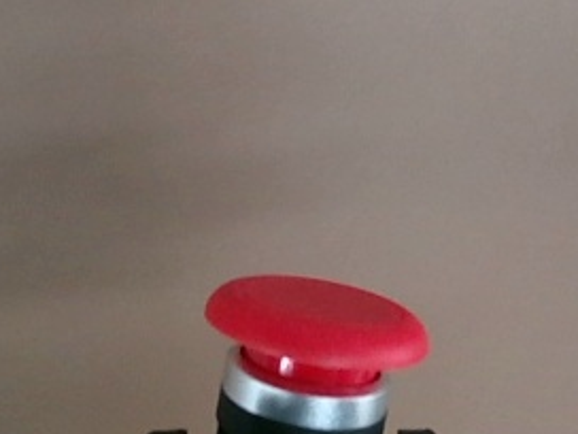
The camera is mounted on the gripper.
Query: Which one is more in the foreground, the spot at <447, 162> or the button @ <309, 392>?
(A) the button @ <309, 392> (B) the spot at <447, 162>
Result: A
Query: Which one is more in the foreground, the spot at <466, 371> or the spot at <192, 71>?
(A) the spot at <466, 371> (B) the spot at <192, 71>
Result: B
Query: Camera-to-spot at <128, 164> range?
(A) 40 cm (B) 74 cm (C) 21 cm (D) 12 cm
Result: A
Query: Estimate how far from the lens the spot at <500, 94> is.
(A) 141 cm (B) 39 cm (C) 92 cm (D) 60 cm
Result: B
